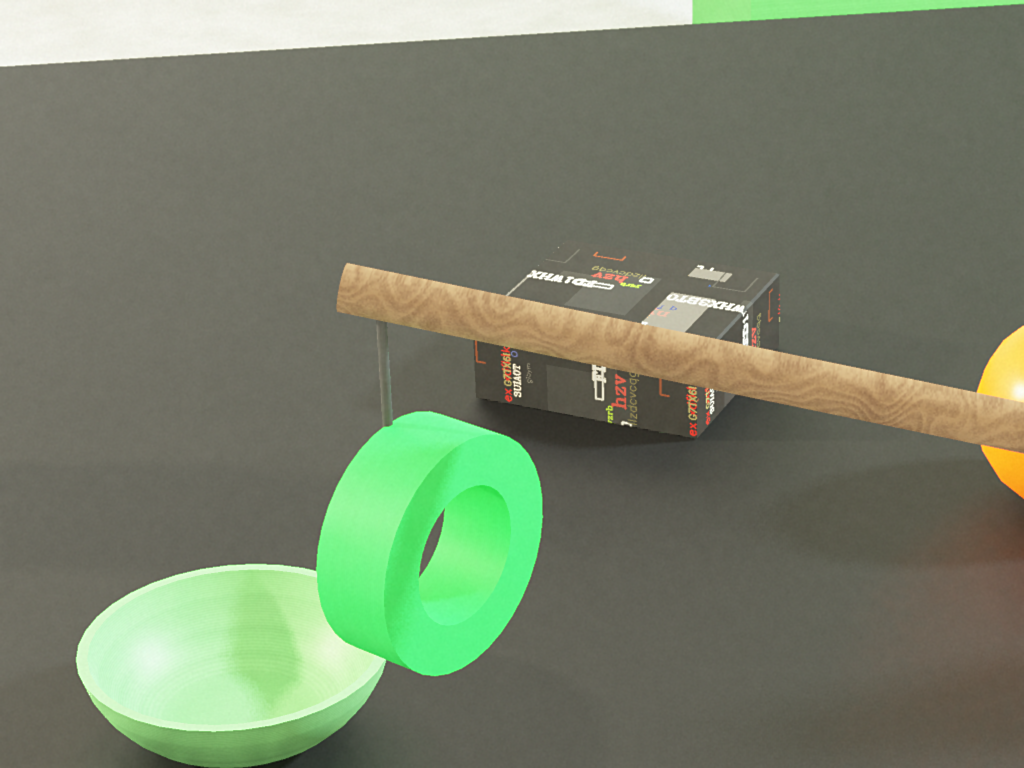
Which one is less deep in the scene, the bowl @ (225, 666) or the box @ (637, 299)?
The bowl.
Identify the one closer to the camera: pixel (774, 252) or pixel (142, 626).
Pixel (142, 626).
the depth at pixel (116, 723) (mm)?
Approximately 765 mm.
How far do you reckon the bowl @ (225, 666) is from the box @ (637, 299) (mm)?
Approximately 231 mm.
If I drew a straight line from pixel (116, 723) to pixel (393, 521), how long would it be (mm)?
Approximately 198 mm.
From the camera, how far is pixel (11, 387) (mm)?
Approximately 998 mm.
